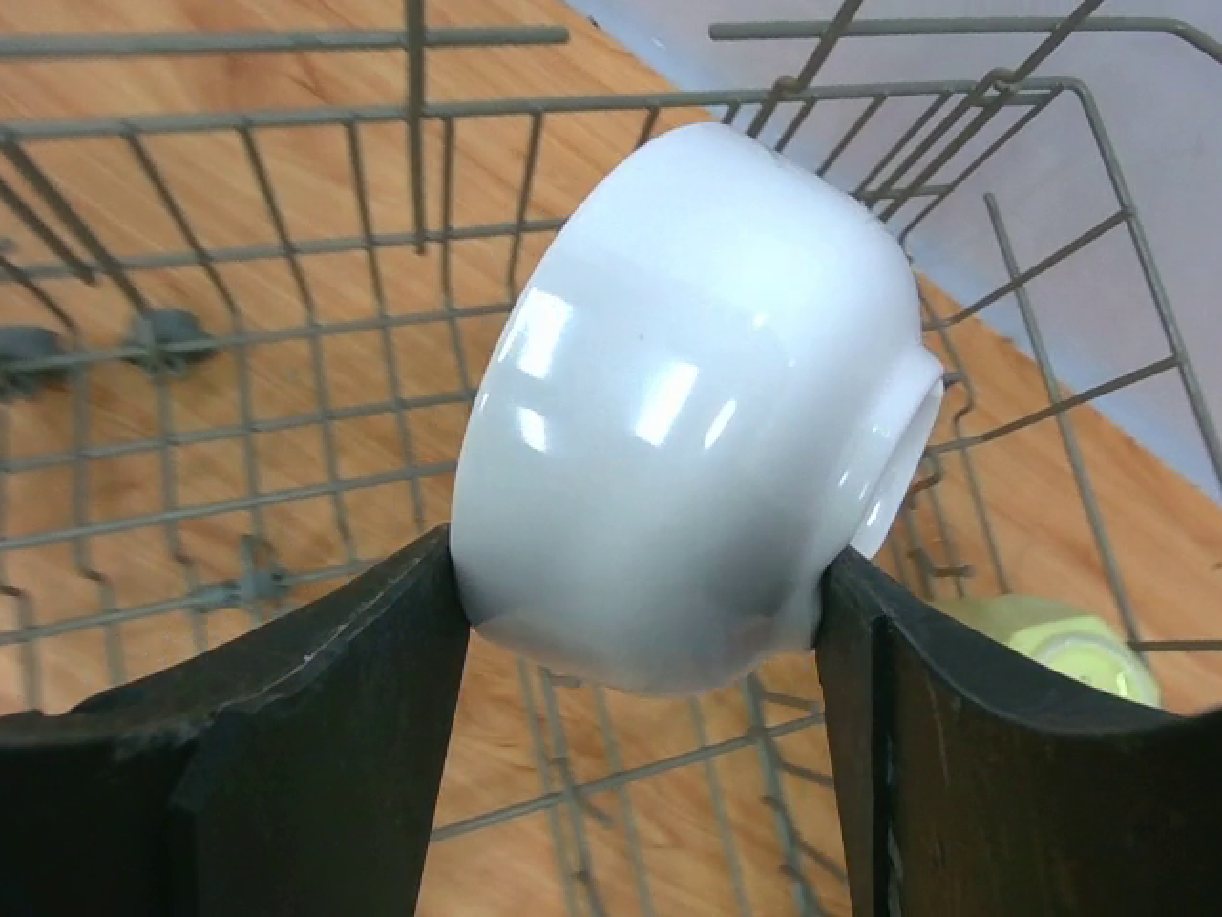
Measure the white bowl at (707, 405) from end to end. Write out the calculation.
Actual size ≈ 8.8 cm
Edges: (583, 676), (812, 176)
Size in the image = √((812 − 583)² + (676 − 176)²) = 550 px
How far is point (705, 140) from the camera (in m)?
0.130
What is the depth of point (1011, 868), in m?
0.062
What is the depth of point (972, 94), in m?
0.311
